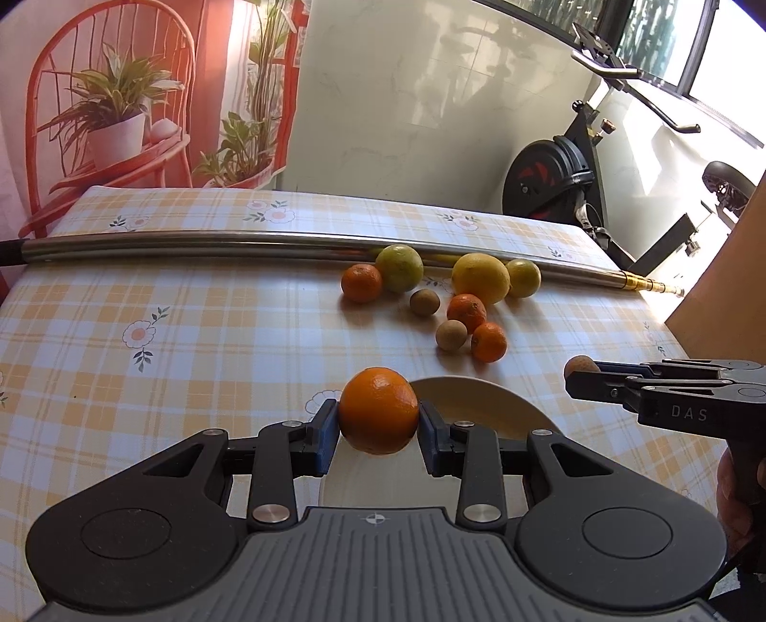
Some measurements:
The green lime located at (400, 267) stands 4.3 cm high.
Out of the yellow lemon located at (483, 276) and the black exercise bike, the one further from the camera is the black exercise bike.
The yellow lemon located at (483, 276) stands 5.1 cm high.
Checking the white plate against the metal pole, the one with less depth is the white plate.
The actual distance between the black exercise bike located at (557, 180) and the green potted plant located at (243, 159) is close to 107.1 cm.
